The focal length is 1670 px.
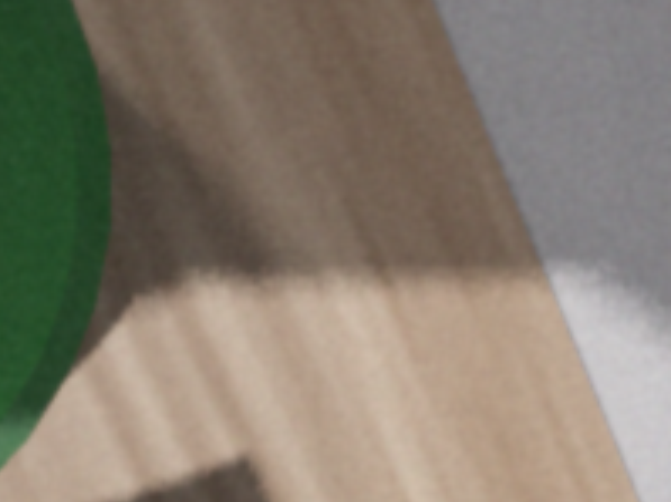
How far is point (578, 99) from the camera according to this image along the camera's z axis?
0.17m

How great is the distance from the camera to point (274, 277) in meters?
0.17

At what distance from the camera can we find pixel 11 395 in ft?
0.49

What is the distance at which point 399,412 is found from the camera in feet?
0.57

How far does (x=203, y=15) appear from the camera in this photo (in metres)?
0.16

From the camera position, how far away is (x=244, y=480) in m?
0.17
